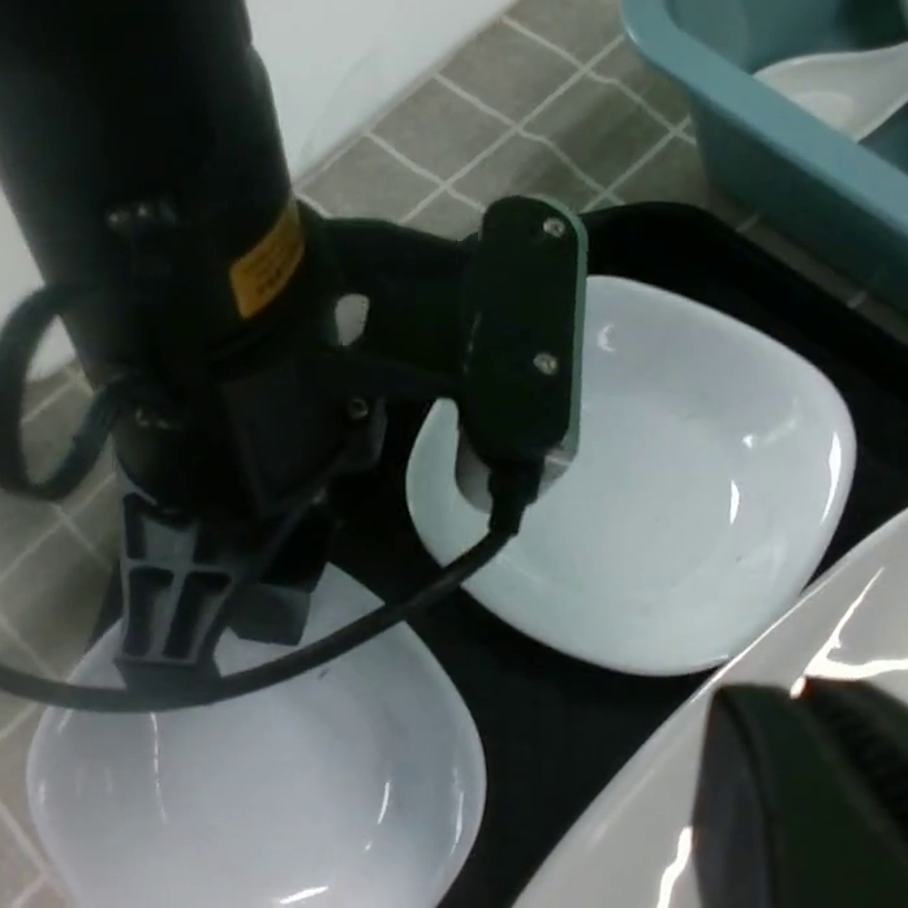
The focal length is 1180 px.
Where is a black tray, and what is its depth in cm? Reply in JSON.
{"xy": [567, 717], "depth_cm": 36.7}
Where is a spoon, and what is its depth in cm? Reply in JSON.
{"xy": [850, 85], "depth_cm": 42.5}
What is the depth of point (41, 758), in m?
0.382
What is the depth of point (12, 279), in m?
0.402
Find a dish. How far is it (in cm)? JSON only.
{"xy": [659, 560], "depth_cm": 37.4}
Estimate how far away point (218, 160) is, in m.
0.232
